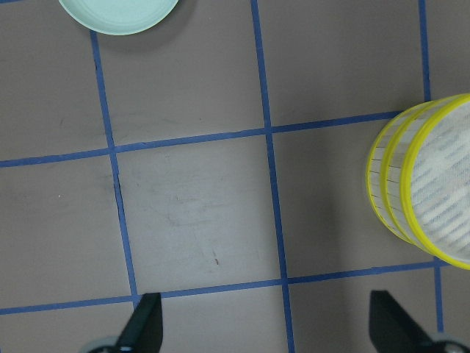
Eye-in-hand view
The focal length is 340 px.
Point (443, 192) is 89 millimetres above the table.
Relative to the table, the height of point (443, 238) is 90 millimetres.
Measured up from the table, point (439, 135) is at 90 millimetres.
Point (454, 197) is 88 millimetres above the table.
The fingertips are 367 millimetres off the table.
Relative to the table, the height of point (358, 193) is 0 millimetres.
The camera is 520 millimetres above the table.
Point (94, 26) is 22 millimetres above the table.
